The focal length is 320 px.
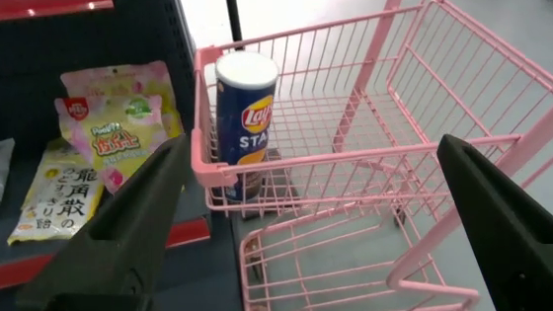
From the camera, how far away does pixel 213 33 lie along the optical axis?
2.094m

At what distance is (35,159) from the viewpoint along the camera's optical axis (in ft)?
2.306

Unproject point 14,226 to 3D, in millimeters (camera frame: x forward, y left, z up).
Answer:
(590, 473, -129)

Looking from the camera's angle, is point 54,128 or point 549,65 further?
point 549,65

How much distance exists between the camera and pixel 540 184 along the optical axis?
1.240 m

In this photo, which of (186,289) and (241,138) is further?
(186,289)

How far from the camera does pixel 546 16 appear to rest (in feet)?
7.682

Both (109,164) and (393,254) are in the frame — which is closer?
(109,164)

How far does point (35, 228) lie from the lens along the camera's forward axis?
564 mm

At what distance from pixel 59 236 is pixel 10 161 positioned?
10.76 inches

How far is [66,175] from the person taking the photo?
25.00 inches

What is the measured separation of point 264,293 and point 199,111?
25.60 inches

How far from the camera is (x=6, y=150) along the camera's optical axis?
2.298 feet

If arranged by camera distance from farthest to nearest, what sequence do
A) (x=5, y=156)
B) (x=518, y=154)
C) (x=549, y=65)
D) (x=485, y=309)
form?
1. (x=549, y=65)
2. (x=485, y=309)
3. (x=5, y=156)
4. (x=518, y=154)

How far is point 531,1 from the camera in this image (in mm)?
2504

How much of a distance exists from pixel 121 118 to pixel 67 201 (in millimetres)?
211

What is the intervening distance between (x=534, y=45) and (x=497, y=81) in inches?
26.99

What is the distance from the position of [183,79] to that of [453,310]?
2.945 ft

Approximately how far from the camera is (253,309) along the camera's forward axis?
2.792ft

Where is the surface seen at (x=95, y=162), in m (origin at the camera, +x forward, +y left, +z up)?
(0.553, 0.308, -0.012)

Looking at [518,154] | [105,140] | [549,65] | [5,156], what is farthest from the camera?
[549,65]

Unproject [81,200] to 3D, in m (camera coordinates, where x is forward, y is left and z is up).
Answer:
(0.598, 0.358, -0.084)

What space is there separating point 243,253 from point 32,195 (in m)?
0.535
